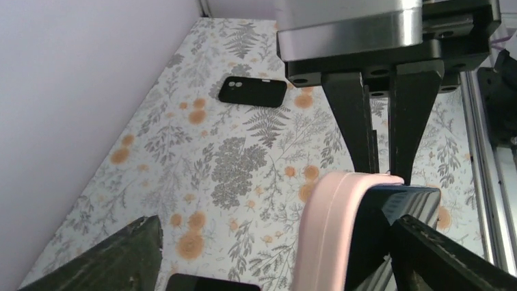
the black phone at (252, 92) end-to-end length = 15.4 cm
